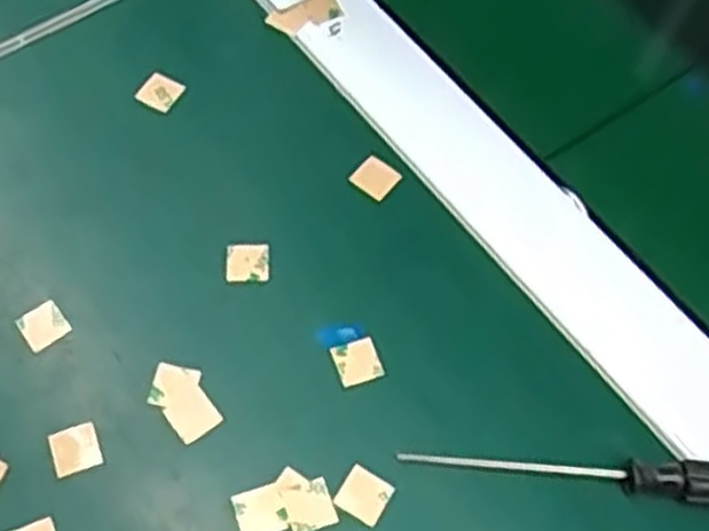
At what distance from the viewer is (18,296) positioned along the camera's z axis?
1.069 feet

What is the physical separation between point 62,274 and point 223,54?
12.2 centimetres

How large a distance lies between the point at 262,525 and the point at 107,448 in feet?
0.193

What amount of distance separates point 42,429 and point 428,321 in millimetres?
141

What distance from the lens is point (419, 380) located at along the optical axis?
325mm

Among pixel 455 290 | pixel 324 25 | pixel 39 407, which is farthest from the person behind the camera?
pixel 324 25

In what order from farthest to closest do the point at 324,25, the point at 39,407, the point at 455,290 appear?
the point at 324,25 > the point at 455,290 > the point at 39,407

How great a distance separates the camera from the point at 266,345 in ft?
1.070

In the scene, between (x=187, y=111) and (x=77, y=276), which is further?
(x=187, y=111)

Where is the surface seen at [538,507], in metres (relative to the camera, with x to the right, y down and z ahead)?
(0.060, 0.079, 0.304)

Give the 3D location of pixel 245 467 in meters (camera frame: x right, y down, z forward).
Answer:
(-0.036, 0.067, 0.305)

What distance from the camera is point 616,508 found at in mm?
304

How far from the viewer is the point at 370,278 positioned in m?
0.346

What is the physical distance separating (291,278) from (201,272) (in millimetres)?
33

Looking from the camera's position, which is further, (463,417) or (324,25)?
(324,25)

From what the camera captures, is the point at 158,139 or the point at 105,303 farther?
the point at 158,139

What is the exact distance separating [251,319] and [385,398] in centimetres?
5.6

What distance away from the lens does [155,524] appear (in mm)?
294

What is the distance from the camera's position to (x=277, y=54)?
1.275 feet

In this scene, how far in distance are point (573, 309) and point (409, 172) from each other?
0.098 meters

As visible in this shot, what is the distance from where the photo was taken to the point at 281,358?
324 millimetres

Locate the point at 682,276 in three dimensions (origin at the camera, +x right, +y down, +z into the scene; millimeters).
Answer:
(139, 5, 399)

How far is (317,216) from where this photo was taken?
353mm
